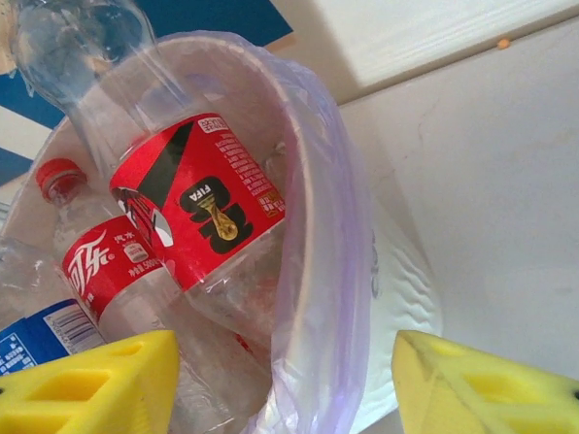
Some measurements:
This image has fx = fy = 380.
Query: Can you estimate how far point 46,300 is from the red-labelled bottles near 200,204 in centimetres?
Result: 10.1 cm
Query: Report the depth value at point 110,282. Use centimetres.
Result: 21.0 cm
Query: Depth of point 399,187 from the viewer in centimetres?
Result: 43.9 cm
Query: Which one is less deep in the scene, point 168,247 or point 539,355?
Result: point 168,247
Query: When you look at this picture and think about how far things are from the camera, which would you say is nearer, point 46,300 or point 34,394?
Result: point 34,394
